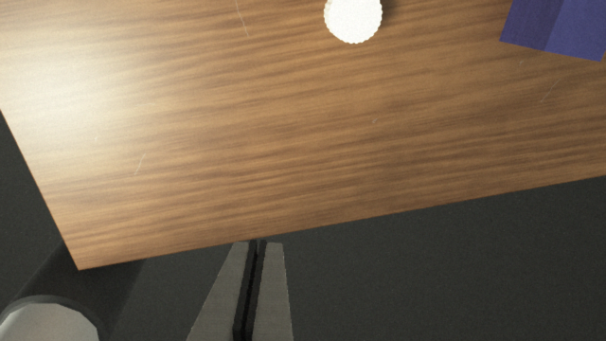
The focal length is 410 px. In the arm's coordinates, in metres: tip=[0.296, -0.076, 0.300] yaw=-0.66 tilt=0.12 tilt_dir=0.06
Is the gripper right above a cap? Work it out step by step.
Cap: pixel (352, 19)
Going straight down, the gripper lands at: (265, 77)
Offset right in the image ≈ 0.055 m
Offset up in the image ≈ 0.042 m
Image right, in the arm's axes = (cos(yaw), sin(yaw)) = (cos(-0.66), sin(-0.66)) = (0.790, -0.613)
Image up, in the arm's axes = (-sin(yaw), cos(yaw)) = (0.613, 0.790)
Move = offset right * image right + offset up * image up = 0.055 * (0.790, -0.613) + 0.042 * (0.613, 0.790) = (0.069, -0.001) m
Goal = tip + move = (0.296, -0.076) + (0.069, -0.001) = (0.365, -0.077) m
Length of the move = sqrt(0.069^2 + (-0.001)^2) = 0.069 m
Lined up (within 0.02 m)? 0.069 >= 0.02, so no
